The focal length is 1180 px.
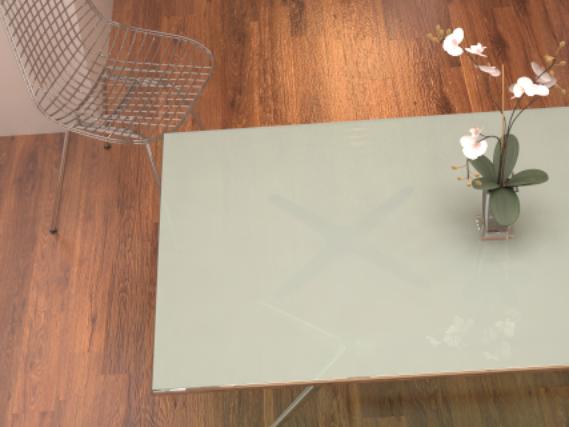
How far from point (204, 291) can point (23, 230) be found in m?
1.25

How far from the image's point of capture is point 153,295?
3653 mm

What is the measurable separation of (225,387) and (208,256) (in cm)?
43

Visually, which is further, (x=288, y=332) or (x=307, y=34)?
(x=307, y=34)

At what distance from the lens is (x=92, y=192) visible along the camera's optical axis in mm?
4033

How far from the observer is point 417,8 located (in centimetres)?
476

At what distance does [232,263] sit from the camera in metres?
2.93

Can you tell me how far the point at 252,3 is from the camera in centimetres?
485

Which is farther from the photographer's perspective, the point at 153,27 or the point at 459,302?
the point at 153,27

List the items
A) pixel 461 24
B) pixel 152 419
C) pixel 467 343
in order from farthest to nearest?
pixel 461 24, pixel 152 419, pixel 467 343

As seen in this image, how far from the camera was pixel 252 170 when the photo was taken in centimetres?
320

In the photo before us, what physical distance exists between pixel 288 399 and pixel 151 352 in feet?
1.49

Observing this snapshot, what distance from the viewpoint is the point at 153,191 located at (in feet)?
13.2

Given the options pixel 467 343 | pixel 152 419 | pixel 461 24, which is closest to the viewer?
pixel 467 343

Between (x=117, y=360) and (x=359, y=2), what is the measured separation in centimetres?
201

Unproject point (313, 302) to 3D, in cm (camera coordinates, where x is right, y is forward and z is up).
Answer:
(7, 282, -21)

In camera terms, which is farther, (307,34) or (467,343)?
(307,34)

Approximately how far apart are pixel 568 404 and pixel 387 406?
504mm

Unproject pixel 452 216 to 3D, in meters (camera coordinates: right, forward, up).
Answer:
(0.43, 3.02, -0.01)

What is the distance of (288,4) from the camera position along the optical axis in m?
4.83

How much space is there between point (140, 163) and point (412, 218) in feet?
4.60

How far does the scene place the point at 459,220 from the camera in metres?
3.00

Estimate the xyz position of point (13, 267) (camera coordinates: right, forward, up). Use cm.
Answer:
(-87, 378, -17)
